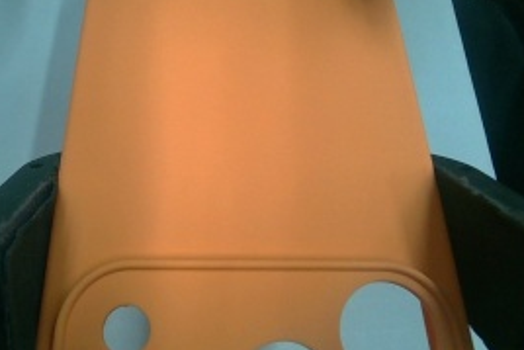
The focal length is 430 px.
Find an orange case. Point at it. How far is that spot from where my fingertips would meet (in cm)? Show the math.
Where the fingertips would meet: pixel (241, 177), depth ≈ 11.4 cm
Orange case: pixel (249, 196), depth ≈ 7.5 cm
Forward = object depth - fingertip depth = 7.5 - 11.4 = -3.9 cm
Right of the fingertips ≈ -0.2 cm
Down from the fingertips ≈ 0.1 cm
Distance = √(forward² + right² + down²) = √((-3.9)² + (-0.2)² + 0.1²) = 3.9 cm
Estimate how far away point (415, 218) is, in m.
0.075
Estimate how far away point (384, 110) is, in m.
0.083
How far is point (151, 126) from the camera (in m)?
0.080
